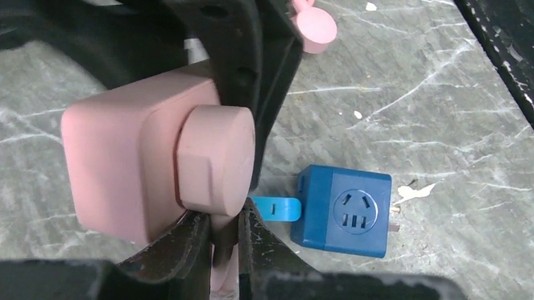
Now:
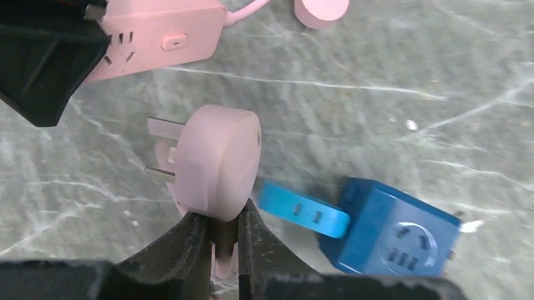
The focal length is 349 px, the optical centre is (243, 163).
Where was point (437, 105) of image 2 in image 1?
[375, 95]
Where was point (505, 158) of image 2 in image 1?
[440, 129]
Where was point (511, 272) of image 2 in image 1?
[469, 224]
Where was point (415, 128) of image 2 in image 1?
[361, 117]
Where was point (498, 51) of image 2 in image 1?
[413, 45]
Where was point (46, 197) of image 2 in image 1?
[49, 231]
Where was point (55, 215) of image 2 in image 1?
[60, 247]
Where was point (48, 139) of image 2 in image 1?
[46, 179]
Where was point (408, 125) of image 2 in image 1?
[355, 115]
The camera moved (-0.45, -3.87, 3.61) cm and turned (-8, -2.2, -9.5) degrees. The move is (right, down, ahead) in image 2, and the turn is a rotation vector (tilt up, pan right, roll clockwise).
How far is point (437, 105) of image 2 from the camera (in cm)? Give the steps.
Match in image 1: (375, 95)
Lens distortion: small
Without the rotation = (375, 95) rotated by (8, 2.2, 9.5) degrees = (409, 67)
Disparity in y = 67 - 105 = -38 px
Pixels from centre = 67 - 163 = -96 px
Depth = (focal length × move down - pixels from centre × move ahead) / disparity = (349 × (-3.87) - (-96) × 3.61) / (-38) = (-1350.63 - (-346.56)) / (-38) = -1004.07 / (-38) = 26.4 cm
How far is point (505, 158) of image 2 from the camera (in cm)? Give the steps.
Match in image 1: (440, 129)
Lens distortion: small
Without the rotation = (440, 129) rotated by (8, 2.2, 9.5) degrees = (469, 114)
Disparity in y = 114 - 158 = -44 px
Pixels from centre = 114 - 163 = -49 px
Depth = (focal length × move down - pixels from centre × move ahead) / disparity = (349 × (-3.87) - (-49) × 3.61) / (-44) = (-1350.63 - (-176.89)) / (-44) = -1173.74 / (-44) = 26.7 cm
